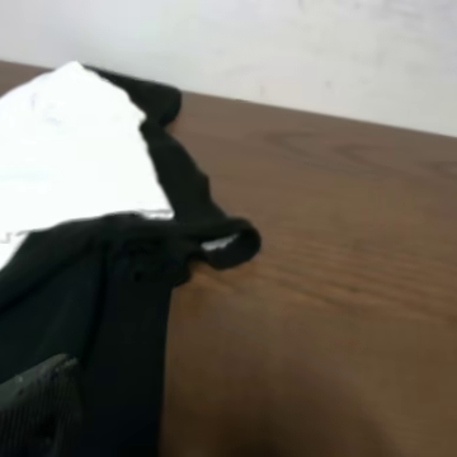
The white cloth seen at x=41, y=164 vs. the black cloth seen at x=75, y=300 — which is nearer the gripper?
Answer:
the black cloth
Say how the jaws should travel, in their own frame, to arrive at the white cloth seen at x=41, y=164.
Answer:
left by 0.194 m, down by 0.027 m, forward by 0.251 m
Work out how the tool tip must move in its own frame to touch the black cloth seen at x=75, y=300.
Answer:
left by 0.120 m, down by 0.072 m, forward by 0.128 m
